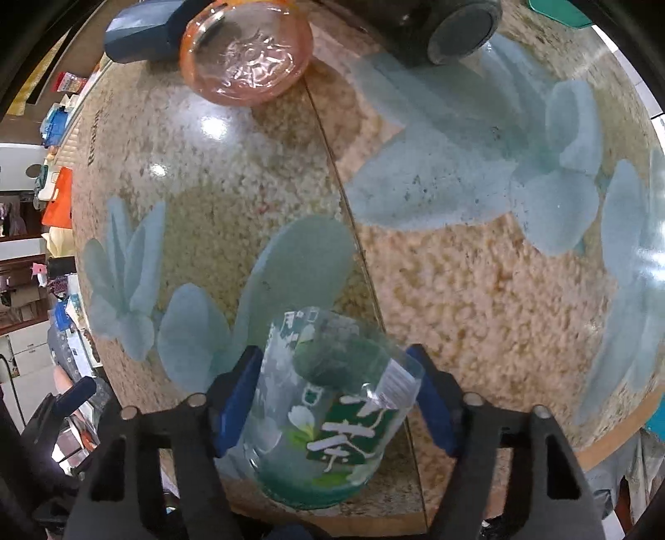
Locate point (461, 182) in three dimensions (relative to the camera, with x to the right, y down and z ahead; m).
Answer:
(0.060, -0.047, 0.104)

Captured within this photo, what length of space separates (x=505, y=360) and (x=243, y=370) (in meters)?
0.129

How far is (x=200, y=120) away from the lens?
0.126 meters

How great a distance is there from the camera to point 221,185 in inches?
5.08

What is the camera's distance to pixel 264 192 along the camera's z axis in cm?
12.4

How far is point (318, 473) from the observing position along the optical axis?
0.234 feet

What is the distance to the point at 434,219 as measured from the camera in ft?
0.359

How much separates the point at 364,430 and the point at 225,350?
107 mm

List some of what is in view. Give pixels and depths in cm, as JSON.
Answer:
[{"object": "green tea label", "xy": [332, 408], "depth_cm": 7.2}]

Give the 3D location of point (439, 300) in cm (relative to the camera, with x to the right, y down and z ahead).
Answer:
(5.0, 0.8, 11.4)

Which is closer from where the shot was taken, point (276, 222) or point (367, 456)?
point (367, 456)

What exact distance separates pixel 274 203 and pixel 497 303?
123mm

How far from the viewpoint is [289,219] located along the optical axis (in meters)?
0.124

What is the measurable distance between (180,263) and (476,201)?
0.174 m

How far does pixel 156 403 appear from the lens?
17.8 centimetres

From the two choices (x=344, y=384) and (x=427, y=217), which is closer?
(x=344, y=384)

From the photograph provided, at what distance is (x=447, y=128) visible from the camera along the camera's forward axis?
0.100 metres
